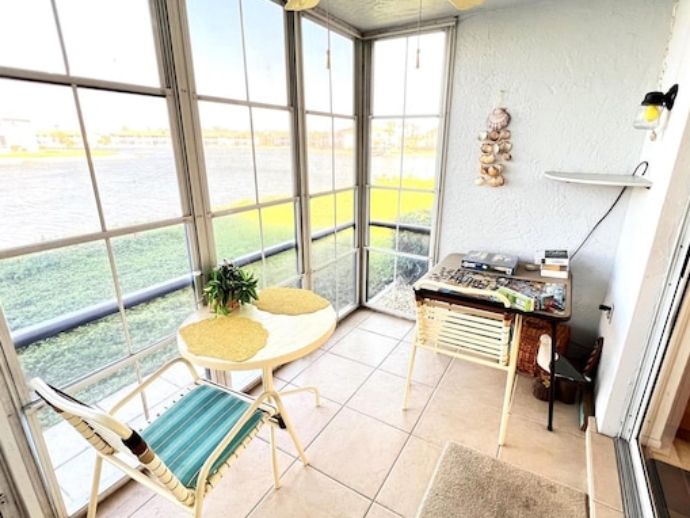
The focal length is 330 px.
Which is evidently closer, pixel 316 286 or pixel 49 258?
pixel 49 258

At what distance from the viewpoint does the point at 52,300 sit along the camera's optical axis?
135 cm

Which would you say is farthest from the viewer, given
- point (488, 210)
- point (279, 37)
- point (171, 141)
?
point (488, 210)

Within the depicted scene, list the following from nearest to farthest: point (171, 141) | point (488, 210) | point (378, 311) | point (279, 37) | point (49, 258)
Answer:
point (49, 258)
point (171, 141)
point (279, 37)
point (488, 210)
point (378, 311)

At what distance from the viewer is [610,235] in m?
2.15

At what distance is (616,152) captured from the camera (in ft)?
6.63

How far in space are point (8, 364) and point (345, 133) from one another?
2.40m

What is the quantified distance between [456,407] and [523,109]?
2.05m

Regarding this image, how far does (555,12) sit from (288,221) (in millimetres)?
2167

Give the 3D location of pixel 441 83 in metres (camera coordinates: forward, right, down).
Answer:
(2.50, 0.74, -1.34)

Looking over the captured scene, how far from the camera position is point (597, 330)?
2327mm

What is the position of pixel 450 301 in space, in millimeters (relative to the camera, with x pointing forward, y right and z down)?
(1862, 604, 240)

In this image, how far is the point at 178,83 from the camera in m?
1.57

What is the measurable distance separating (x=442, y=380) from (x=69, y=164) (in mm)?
2360

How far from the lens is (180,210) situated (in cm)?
170

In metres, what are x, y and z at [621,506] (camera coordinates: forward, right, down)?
(1.41, 1.21, 1.08)

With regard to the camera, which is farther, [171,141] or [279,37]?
[279,37]

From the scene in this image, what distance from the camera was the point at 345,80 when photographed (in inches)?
105

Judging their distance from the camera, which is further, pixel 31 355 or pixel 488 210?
pixel 488 210

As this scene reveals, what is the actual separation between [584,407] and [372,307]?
6.18ft

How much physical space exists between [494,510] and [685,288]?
1267mm

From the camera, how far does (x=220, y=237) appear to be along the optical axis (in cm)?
193

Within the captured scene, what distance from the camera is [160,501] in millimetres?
1617
